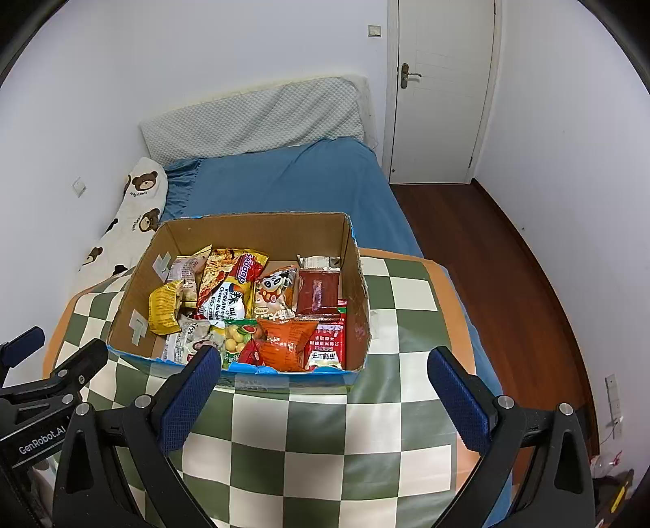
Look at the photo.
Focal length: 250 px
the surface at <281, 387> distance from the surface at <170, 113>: 173.5 cm
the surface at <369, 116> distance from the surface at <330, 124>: 27.5 cm
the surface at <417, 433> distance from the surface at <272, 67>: 170.5 cm
